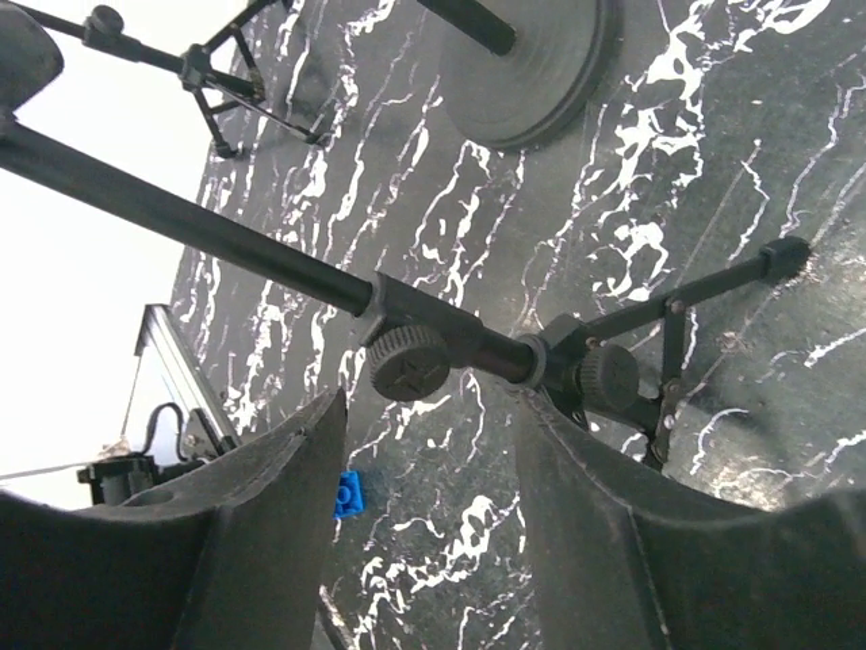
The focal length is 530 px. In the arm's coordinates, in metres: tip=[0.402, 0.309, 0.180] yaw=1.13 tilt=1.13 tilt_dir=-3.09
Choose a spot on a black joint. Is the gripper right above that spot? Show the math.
Black joint: at (786, 256)
Going straight down, the gripper lands at: (657, 384)
Error right in the image ≈ 0.058 m
Error up in the image ≈ 0.054 m
Image right, in the arm's axes = (cos(yaw), sin(yaw)) = (cos(1.13), sin(1.13)) = (0.427, 0.904)
Image up, in the arm's axes = (-sin(yaw), cos(yaw)) = (-0.904, 0.427)
Move = error right × image right + error up × image up = 0.058 × (0.427, 0.904) + 0.054 × (-0.904, 0.427) = (-0.024, 0.075) m
Target = tip + move = (0.402, 0.309) + (-0.024, 0.075) = (0.378, 0.384) m
Length of the move = √((-0.024)² + 0.075²) = 0.079 m
Lined up (within 0.02 m)? 0.079 ≥ 0.02, so no
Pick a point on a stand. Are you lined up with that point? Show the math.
Stand: at (521, 67)
Going straight down, the gripper lands at: (657, 384)
Error right in the image ≈ -0.063 m
Error up in the image ≈ 0.177 m
Image right, in the arm's axes = (cos(yaw), sin(yaw)) = (cos(1.13), sin(1.13)) = (0.427, 0.904)
Image up, in the arm's axes = (-sin(yaw), cos(yaw)) = (-0.904, 0.427)
Move = error right × image right + error up × image up = -0.063 × (0.427, 0.904) + 0.177 × (-0.904, 0.427) = (-0.187, 0.019) m
Target = tip + move = (0.402, 0.309) + (-0.187, 0.019) = (0.215, 0.328) m
Length of the move = √((-0.187)² + 0.019²) = 0.188 m
Lined up (within 0.02 m)? 0.188 ≥ 0.02, so no
